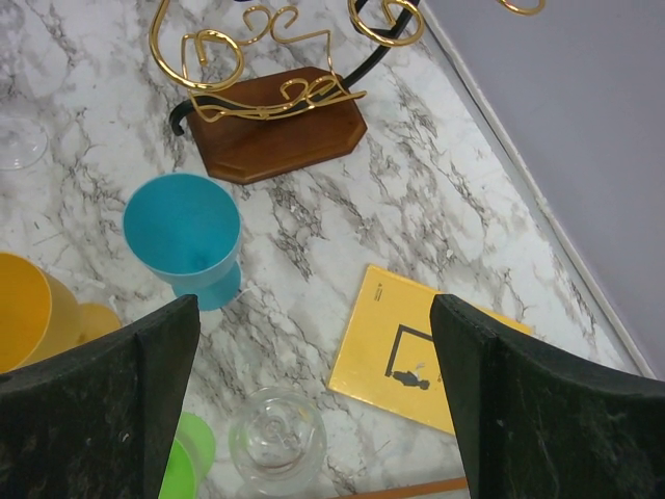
depth at pixel <331, 46> (cm) = 58.9
distance camera to pixel <575, 229> (cm) = 56.1
pixel <529, 428> distance from pixel <513, 419> (cm) = 0.7
closer to viewer pixel <529, 428> vs pixel <12, 258> = pixel <529, 428>
measured depth of pixel <513, 419> (cm) = 8.5
